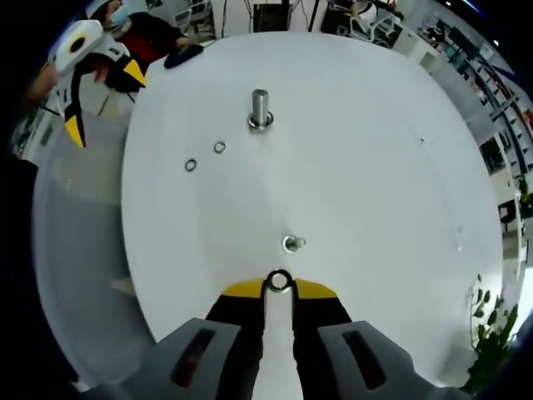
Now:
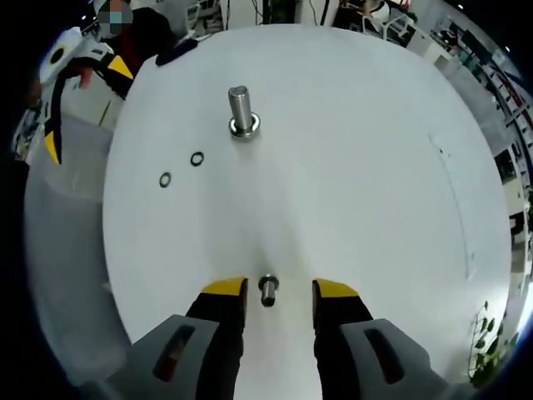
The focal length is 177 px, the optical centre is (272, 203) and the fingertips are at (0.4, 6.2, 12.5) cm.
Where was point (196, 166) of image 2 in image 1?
[219, 153]
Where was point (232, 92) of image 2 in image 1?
[256, 93]
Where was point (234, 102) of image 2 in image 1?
[256, 101]
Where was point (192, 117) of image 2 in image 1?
[211, 113]
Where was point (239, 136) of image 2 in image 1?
[256, 128]
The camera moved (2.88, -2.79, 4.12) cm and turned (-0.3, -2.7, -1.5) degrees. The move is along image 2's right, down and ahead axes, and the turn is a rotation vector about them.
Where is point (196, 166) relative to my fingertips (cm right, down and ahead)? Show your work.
Match in image 1: (219, 153)
Lens distortion: too large to triangulate
Depth by eye: about 19.0 cm
Right of the camera: about -9.0 cm
Down from the camera: about -4.4 cm
From the fingertips = (right, down, depth) - fingertips = (-9.0, -4.4, 19.0) - (0.4, 6.2, 12.5) = (-9.4, -10.6, 6.5) cm
Would the fingertips close on that exact spot? no
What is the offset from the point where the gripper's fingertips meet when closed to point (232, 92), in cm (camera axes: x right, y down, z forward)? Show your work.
Match in image 1: (256, 93)
Lens distortion: too large to triangulate
Depth by eye: about 13.6 cm
Right of the camera: about -3.7 cm
Down from the camera: about -10.3 cm
From the fingertips = (right, down, depth) - fingertips = (-3.7, -10.3, 13.6) - (0.4, 6.2, 12.5) = (-4.1, -16.5, 1.1) cm
Would the fingertips close on that exact spot? no
